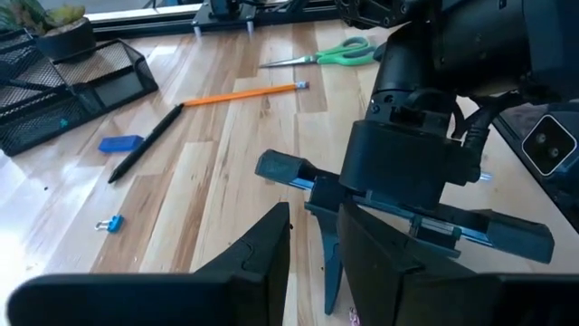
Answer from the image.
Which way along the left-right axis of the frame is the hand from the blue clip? right
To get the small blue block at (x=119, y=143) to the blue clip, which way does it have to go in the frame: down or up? down
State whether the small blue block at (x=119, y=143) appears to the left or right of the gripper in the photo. left
